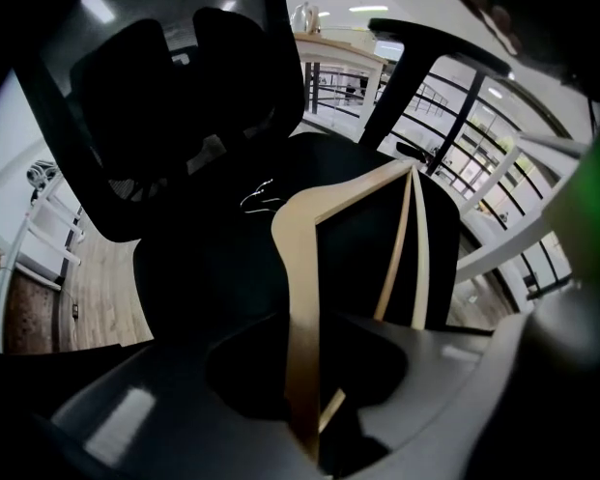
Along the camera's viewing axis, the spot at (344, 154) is 26.3 cm out.
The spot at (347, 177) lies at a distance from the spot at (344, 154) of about 7.8 cm.
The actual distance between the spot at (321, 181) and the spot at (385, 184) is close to 10.0 cm.
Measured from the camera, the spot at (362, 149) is 26.9 cm away.
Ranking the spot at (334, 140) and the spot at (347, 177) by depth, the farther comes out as the spot at (334, 140).
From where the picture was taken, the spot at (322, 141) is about 29.6 cm away.
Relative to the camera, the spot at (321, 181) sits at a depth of 23.0 cm.
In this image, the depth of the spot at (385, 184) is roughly 17.5 cm.
